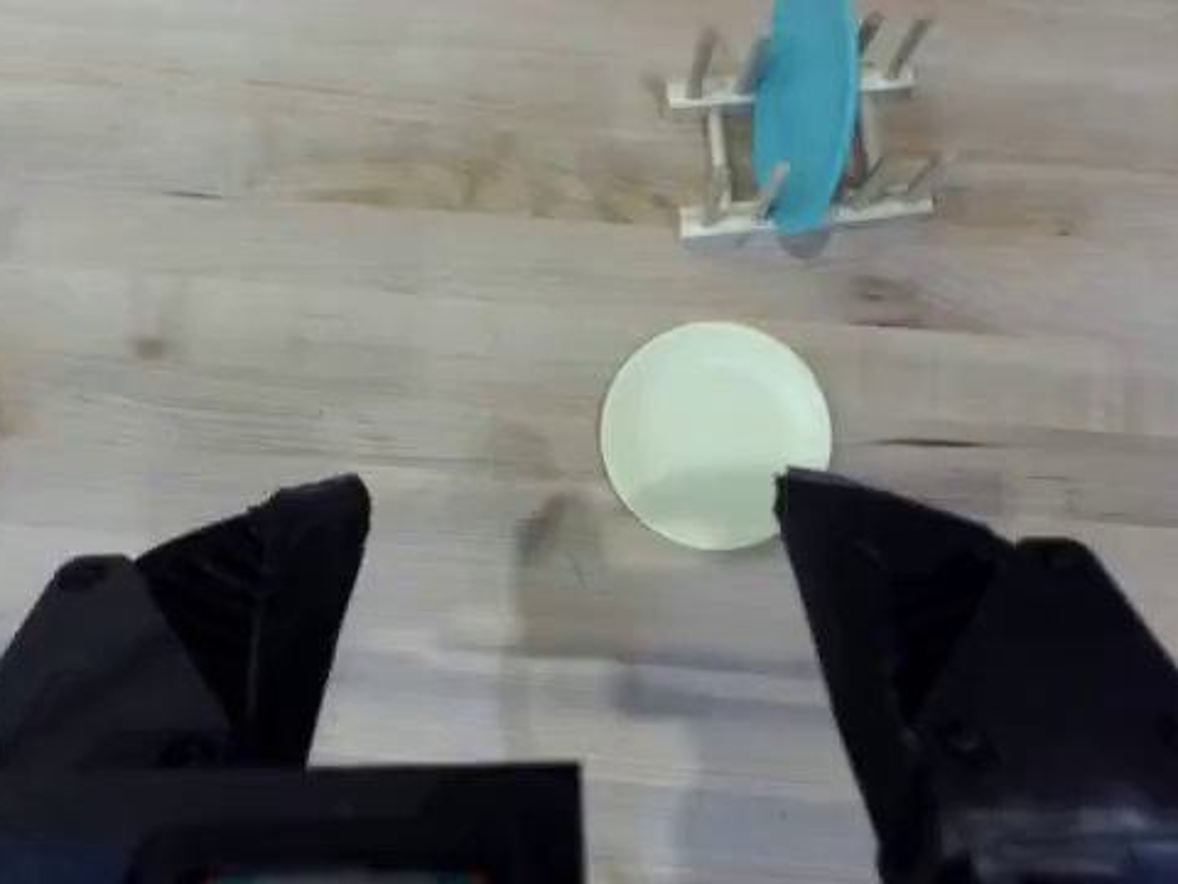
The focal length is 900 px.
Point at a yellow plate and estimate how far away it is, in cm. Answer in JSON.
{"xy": [715, 418], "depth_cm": 45.1}
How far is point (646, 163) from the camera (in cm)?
47.4
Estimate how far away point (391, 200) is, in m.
0.476
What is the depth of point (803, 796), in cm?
43.8
